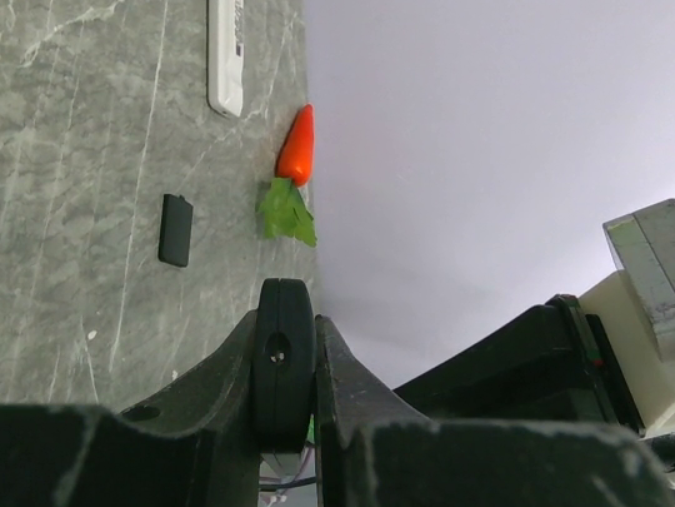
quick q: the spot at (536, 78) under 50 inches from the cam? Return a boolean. True
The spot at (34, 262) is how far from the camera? Depth: 10.8 inches.
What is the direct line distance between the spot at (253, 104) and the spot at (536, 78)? roughly 16.7 inches
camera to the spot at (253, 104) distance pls About 22.7 inches from the camera.
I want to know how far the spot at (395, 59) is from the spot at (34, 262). That's roughly 25.3 inches.
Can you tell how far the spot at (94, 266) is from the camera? 12.6 inches, roughly.
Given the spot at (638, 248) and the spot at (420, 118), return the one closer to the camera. That would be the spot at (638, 248).
